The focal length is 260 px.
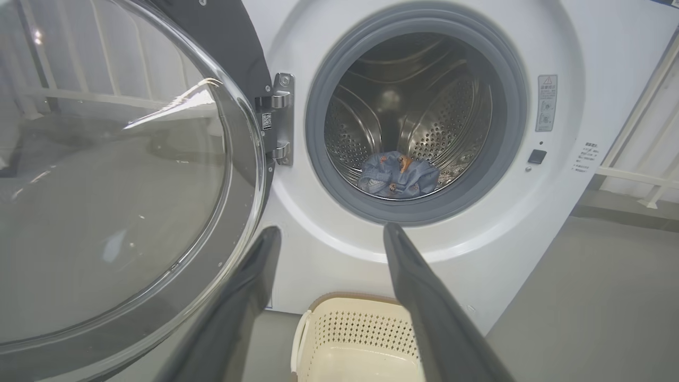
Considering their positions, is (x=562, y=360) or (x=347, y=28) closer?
(x=347, y=28)

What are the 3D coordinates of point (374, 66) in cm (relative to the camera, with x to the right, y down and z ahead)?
(8.4, -28.4, 62.0)

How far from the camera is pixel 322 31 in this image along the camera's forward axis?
1.077ft

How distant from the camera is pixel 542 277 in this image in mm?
798

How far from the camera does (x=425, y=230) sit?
465 millimetres

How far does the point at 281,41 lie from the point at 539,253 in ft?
1.762

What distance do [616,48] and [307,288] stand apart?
1.986 ft

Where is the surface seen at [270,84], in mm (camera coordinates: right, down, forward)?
(-84, -122, 314)

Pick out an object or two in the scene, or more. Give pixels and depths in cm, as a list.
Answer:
- shiny perforated steel drum (451, 121): 68.9 cm

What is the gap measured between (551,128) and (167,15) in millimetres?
478

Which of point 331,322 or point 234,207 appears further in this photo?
point 331,322

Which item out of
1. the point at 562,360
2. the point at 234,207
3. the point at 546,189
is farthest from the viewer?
the point at 562,360

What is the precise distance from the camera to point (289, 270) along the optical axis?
1.662 feet

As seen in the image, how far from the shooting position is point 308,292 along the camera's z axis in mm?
531

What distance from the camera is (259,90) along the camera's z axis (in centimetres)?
30.2

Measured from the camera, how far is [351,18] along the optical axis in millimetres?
319

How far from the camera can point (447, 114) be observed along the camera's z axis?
0.681m

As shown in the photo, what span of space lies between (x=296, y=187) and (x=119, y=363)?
30.3 cm
